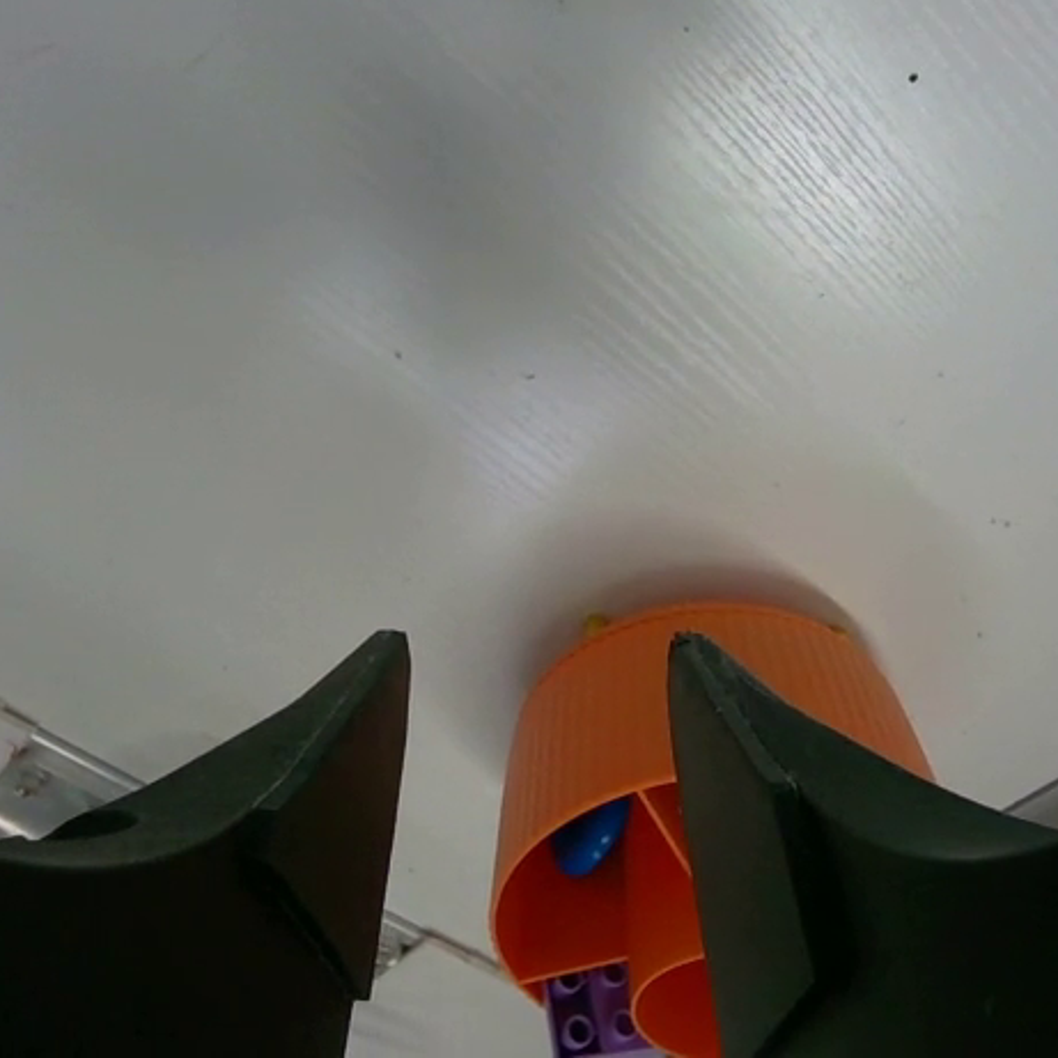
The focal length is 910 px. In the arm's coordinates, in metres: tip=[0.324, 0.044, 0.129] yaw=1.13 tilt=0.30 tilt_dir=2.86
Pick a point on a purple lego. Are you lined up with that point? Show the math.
Purple lego: pixel (590, 1022)
Spot straight below the gripper: (563, 334)
Gap right in the picture ≈ 0.013 m
Gap up in the picture ≈ -0.197 m
Picture right, in the arm's axes = (cos(yaw), sin(yaw)) = (cos(1.13), sin(1.13)) = (0.427, 0.904)
Picture up, in the arm's axes = (-sin(yaw), cos(yaw)) = (-0.904, 0.427)
Move = gap right · picture right + gap up · picture up = 0.013 · (0.427, 0.904) + (-0.197) · (-0.904, 0.427) = (0.184, -0.072) m
Goal = tip + move = (0.324, 0.044) + (0.184, -0.072) = (0.508, -0.028) m
Length of the move = √(0.184² + (-0.072)²) = 0.198 m
Lined up (within 0.02 m)? 0.198 ≥ 0.02, so no
